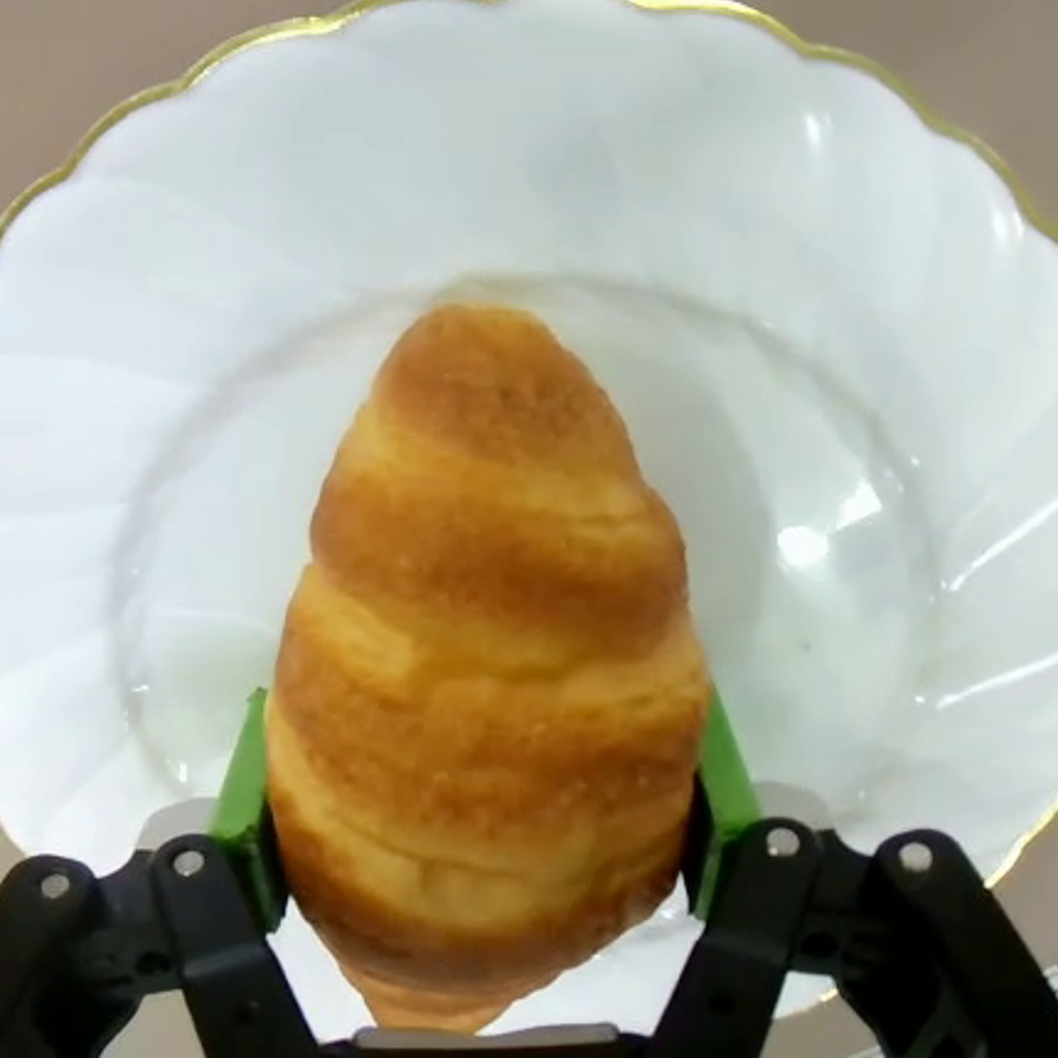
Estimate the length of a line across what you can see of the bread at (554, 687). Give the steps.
True size ~ 5.5 cm
Edge pixels: (282, 637), (707, 716)
Size in pixels = sqrt((707 - 282)**2 + (716 - 637)**2) = 432 px
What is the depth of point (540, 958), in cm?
10.4
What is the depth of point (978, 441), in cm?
11.5
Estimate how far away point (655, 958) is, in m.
0.172
